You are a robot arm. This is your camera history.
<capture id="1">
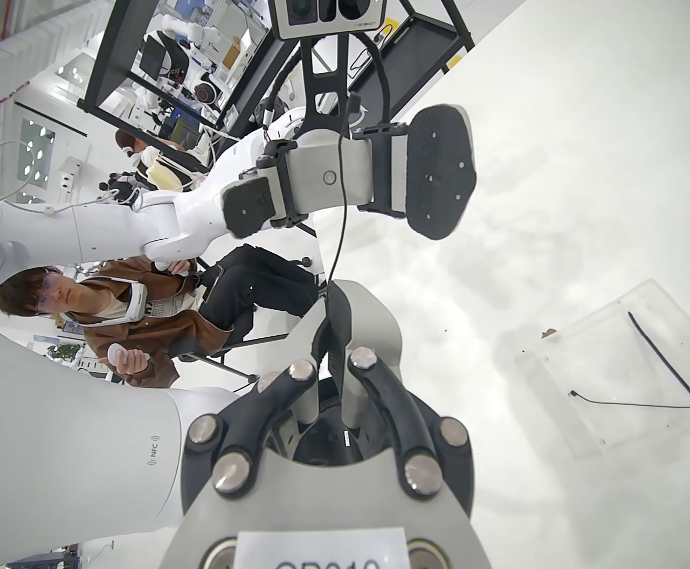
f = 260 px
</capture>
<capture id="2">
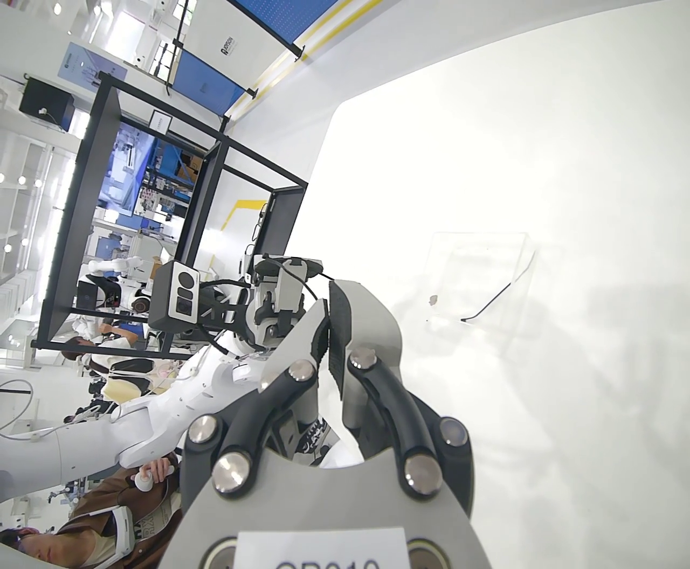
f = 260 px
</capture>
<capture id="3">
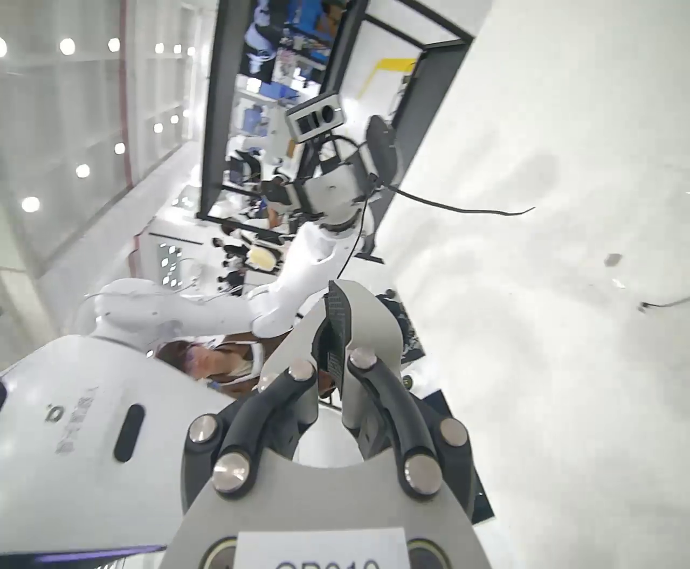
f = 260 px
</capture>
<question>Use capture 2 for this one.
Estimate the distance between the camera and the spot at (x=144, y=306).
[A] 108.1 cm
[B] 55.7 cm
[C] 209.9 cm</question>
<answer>C</answer>
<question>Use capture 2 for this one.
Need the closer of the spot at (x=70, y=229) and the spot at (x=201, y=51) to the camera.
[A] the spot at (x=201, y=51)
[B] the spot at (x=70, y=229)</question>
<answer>B</answer>
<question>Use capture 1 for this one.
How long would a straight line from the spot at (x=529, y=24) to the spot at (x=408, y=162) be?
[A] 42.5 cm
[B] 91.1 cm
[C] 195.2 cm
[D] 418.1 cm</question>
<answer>A</answer>
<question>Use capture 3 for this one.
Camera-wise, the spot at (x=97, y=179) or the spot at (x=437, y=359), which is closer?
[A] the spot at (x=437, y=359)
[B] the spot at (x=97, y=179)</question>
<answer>A</answer>
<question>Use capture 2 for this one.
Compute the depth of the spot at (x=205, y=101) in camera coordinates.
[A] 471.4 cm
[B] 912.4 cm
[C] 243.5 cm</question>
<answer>A</answer>
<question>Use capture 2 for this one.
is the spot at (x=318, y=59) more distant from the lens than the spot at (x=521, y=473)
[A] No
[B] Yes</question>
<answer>B</answer>
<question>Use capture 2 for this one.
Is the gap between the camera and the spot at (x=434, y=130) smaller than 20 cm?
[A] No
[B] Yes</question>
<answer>A</answer>
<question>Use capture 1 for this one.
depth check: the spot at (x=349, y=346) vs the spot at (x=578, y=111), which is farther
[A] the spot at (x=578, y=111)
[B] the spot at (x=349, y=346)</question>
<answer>A</answer>
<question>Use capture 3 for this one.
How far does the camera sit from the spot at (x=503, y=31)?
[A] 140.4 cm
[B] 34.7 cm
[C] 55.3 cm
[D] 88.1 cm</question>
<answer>B</answer>
